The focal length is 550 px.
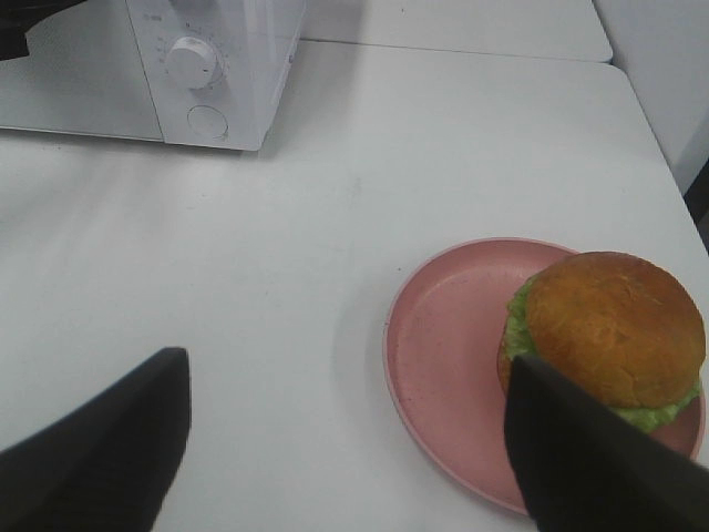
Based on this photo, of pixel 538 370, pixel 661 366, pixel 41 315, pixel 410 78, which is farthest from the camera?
pixel 410 78

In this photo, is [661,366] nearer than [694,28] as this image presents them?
Yes

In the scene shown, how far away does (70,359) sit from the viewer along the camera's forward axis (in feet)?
1.244

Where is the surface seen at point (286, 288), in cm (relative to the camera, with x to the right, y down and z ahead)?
(-5.3, 3.3, 42.4)

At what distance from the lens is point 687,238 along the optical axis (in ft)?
1.549

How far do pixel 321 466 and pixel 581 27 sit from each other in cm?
62.3

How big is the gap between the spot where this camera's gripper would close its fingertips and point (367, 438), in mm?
246

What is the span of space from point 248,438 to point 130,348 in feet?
0.358

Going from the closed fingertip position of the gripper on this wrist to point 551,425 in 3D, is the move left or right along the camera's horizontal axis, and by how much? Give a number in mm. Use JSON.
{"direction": "right", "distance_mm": 35}

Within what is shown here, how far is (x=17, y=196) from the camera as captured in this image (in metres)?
0.480

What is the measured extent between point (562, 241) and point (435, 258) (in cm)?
12.5

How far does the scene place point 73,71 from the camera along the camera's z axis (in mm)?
458

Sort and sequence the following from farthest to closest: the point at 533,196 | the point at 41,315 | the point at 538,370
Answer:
the point at 533,196, the point at 41,315, the point at 538,370

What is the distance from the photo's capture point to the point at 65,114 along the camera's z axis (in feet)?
1.613

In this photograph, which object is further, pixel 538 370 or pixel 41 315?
pixel 41 315

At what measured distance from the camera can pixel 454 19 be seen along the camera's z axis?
701 mm

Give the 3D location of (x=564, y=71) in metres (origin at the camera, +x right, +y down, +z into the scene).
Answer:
(0.238, -0.198, 0.636)

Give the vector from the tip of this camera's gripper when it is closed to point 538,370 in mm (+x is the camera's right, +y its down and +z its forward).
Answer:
(36, -7, -10)

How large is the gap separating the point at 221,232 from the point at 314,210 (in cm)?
8.1

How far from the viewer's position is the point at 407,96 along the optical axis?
594 mm

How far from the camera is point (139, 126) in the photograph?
49.4 cm

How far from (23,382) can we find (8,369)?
0.017 meters

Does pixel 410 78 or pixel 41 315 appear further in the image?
pixel 410 78

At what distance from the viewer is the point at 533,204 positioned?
494 millimetres

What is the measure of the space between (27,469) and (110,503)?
0.015 meters

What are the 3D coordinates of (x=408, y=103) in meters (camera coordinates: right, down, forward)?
(0.056, -0.150, 0.586)

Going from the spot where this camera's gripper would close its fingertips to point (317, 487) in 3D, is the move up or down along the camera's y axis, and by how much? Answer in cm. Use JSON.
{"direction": "down", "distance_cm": 11.1}
